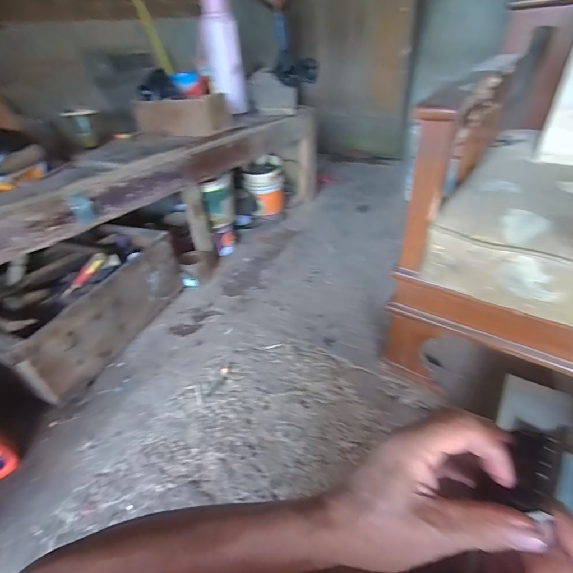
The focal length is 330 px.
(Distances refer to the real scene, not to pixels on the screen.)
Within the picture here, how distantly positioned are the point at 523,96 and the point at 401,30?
1.411 meters

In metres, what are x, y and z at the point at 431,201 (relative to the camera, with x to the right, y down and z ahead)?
(0.240, -0.141, 0.544)

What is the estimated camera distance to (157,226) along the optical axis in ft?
4.019

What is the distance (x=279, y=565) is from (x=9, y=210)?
30.16 inches

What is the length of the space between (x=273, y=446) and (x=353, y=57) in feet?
7.337

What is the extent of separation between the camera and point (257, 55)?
6.249 feet

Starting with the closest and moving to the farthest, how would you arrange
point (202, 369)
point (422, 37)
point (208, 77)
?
point (202, 369), point (208, 77), point (422, 37)

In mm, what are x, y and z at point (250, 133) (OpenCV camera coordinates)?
(-125, -530, 1139)

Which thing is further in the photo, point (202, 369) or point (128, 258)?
point (128, 258)

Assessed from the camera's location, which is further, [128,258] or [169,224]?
[169,224]

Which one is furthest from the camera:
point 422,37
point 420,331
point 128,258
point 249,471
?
point 422,37

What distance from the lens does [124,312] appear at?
3.024 ft

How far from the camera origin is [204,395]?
0.814 metres

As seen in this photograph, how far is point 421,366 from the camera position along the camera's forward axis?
0.777 m

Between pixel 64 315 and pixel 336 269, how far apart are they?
0.830 m

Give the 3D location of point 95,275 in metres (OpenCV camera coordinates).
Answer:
(-0.520, -0.031, 0.892)

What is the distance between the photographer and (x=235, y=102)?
1302 mm

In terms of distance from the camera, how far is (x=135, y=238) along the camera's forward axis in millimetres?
1050

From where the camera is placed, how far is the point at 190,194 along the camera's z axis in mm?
1076

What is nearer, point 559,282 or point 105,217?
point 559,282

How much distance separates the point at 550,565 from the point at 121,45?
197.8cm

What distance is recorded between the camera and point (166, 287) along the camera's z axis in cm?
106.6

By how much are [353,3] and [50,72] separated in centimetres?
167.0
